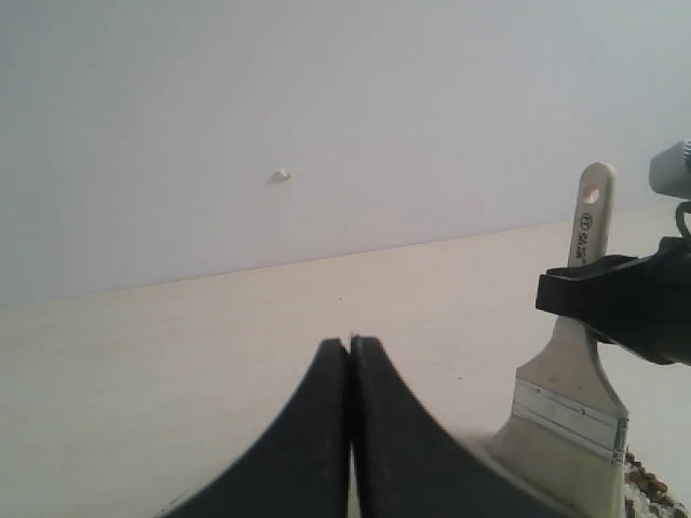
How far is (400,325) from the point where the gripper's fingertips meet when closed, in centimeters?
46.3

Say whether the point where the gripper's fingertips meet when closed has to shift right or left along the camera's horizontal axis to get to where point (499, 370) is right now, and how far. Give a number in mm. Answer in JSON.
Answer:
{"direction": "right", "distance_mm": 142}

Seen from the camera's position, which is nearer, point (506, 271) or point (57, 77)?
point (57, 77)

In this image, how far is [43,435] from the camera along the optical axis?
43.6cm

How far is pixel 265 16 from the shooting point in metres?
0.605

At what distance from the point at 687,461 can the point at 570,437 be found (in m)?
0.139

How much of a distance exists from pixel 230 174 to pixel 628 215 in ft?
2.091

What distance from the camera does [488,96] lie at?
2.383ft

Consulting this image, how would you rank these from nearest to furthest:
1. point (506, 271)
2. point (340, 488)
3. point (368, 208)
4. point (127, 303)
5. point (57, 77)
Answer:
point (340, 488) → point (57, 77) → point (127, 303) → point (506, 271) → point (368, 208)

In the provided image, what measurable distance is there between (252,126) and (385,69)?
18.3 centimetres

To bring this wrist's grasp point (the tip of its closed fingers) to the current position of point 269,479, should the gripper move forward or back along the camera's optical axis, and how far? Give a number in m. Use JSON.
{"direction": "back", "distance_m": 0.053}

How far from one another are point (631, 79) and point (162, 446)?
2.543 feet

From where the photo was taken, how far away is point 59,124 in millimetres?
588

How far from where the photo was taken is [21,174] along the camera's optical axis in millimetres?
595

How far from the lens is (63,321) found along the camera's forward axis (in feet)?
2.000

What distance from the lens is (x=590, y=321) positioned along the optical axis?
0.914 ft

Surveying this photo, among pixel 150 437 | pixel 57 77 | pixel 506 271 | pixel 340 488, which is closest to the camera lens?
pixel 340 488

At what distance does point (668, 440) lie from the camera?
40.7 cm

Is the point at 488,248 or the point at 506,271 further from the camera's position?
the point at 488,248

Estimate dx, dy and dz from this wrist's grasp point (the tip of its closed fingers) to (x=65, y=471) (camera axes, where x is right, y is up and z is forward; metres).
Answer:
(-0.209, -0.144, 0.280)

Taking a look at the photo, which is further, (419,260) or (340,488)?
(419,260)

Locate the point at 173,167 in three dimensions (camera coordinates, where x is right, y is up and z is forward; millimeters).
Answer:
(-205, 81, 642)

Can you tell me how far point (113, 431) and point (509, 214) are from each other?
0.611m

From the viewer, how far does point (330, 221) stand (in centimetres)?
73.2

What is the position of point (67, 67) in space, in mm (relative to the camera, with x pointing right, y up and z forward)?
(-292, 177, 569)

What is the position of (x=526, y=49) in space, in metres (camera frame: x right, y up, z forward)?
(0.244, 0.248, 0.715)

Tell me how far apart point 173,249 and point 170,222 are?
0.122 ft
